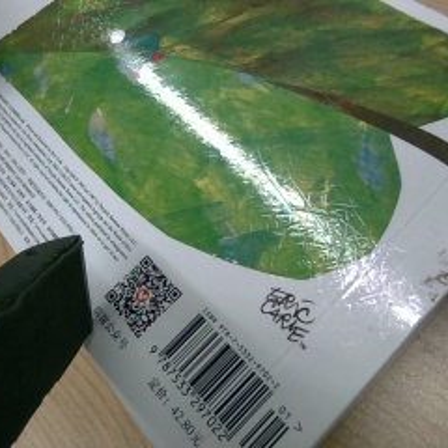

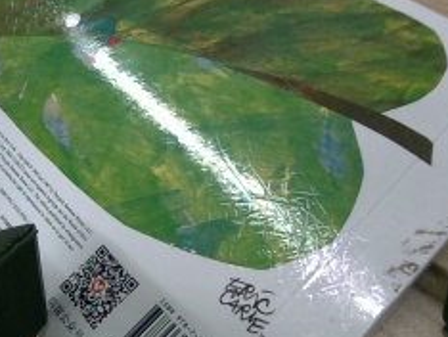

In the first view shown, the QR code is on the left.
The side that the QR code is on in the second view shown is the left.
